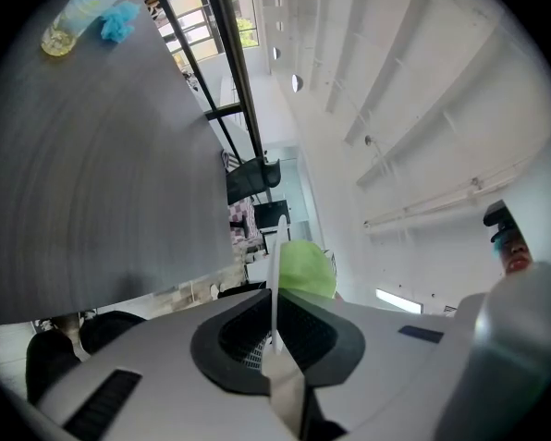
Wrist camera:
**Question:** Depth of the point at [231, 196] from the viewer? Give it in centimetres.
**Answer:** 133

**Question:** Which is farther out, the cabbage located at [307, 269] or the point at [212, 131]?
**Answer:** point at [212, 131]

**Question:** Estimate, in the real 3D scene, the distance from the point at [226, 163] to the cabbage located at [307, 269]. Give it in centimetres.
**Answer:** 95

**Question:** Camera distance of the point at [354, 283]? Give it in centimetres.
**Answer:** 359

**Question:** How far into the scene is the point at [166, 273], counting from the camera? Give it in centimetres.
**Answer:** 28

